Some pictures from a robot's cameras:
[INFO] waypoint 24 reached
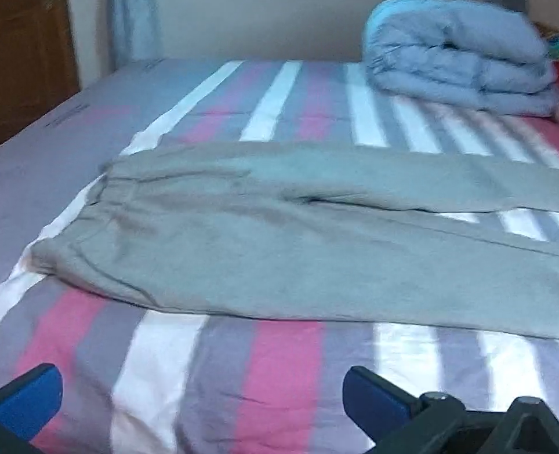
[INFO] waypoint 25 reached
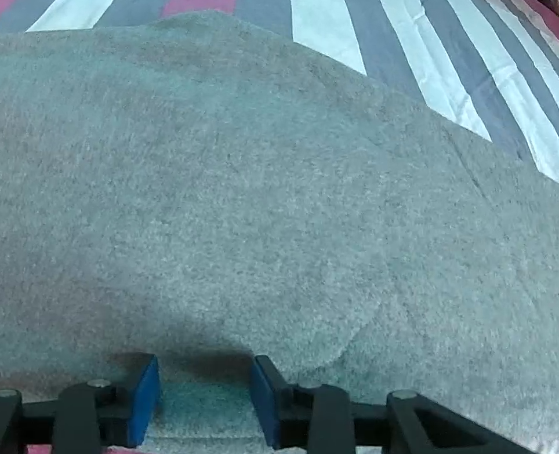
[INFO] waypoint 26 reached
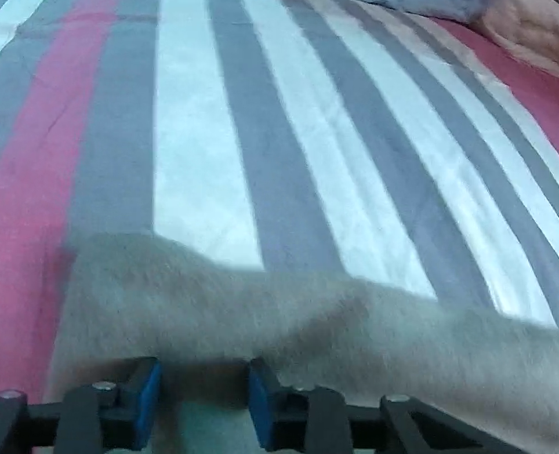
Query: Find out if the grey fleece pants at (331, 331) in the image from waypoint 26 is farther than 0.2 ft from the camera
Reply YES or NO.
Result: YES
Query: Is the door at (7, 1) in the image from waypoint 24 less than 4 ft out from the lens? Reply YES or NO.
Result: NO
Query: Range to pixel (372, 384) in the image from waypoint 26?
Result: The estimated depth of pixel (372, 384) in the image from waypoint 26 from the camera is 0.5 ft.
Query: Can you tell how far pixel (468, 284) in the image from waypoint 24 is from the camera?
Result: Pixel (468, 284) in the image from waypoint 24 lies at roughly 1.0 ft from the camera.
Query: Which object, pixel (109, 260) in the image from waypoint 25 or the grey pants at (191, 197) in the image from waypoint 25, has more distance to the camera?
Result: Between the grey pants at (191, 197) in the image from waypoint 25 and pixel (109, 260) in the image from waypoint 25, the one that lies farther from the camera is the grey pants at (191, 197) in the image from waypoint 25.
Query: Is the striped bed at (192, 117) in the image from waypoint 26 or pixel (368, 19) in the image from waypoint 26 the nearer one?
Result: Comparing how far the striped bed at (192, 117) in the image from waypoint 26 and pixel (368, 19) in the image from waypoint 26 are from the camera, the nearer is the striped bed at (192, 117) in the image from waypoint 26.
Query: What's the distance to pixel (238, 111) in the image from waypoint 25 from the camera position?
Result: The image puts pixel (238, 111) in the image from waypoint 25 at a depth of 0.7 ft.
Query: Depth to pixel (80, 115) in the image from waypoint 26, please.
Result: The distance between the lens and pixel (80, 115) in the image from waypoint 26 is 0.9 ft.
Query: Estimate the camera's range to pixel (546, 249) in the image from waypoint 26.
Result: The distance between the lens and pixel (546, 249) in the image from waypoint 26 is 1.0 ft.
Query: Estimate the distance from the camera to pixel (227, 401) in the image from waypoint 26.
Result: The estimated depth of pixel (227, 401) in the image from waypoint 26 from the camera is 0.4 ft.
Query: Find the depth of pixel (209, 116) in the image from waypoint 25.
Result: The z-distance from the camera to pixel (209, 116) in the image from waypoint 25 is 0.7 ft.
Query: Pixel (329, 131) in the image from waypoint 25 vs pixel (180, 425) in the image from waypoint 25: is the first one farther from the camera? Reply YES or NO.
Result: YES
